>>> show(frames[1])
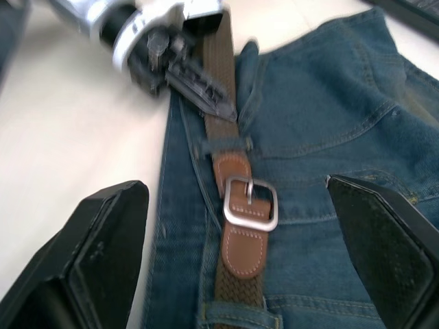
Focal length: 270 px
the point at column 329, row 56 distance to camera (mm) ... 328
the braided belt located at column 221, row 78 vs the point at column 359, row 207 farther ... braided belt located at column 221, row 78
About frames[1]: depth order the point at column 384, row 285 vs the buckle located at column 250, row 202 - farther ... buckle located at column 250, row 202
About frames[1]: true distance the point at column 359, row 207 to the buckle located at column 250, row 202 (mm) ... 125
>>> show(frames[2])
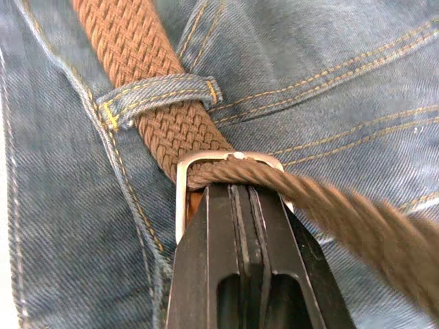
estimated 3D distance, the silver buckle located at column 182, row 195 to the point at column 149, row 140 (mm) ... 33
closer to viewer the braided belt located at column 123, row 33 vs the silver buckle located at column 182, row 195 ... silver buckle
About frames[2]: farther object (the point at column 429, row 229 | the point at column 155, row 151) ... point at column 155, row 151
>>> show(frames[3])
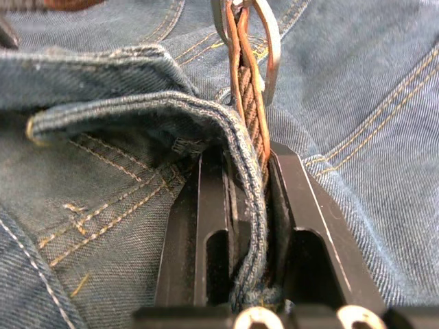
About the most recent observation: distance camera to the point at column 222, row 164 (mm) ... 71
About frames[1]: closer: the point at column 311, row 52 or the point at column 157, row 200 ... point at column 157, row 200
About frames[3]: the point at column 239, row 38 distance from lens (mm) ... 77
